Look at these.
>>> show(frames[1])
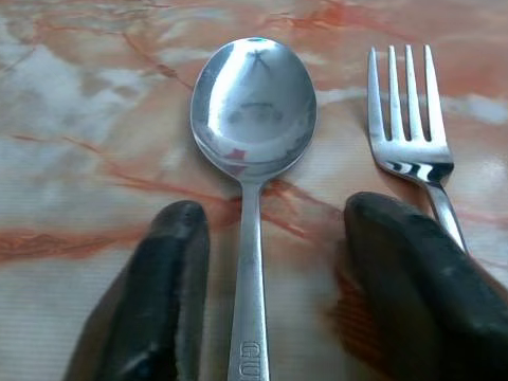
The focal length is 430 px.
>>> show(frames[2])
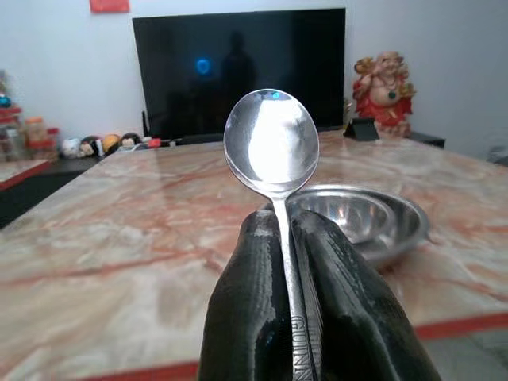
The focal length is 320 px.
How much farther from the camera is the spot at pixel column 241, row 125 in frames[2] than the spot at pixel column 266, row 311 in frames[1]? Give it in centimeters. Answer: 2.9 cm
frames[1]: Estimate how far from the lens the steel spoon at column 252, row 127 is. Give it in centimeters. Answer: 13.4 cm
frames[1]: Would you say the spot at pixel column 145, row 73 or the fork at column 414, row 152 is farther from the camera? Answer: The spot at pixel column 145, row 73
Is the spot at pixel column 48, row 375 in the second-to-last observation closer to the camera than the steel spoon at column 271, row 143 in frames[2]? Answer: Yes
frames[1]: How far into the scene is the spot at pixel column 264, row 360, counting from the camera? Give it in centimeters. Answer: 8.9 cm
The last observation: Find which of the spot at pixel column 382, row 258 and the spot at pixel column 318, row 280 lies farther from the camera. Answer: The spot at pixel column 382, row 258
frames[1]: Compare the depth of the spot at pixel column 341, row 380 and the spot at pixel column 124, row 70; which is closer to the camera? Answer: The spot at pixel column 341, row 380
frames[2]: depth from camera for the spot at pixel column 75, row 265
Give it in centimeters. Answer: 37.2 cm
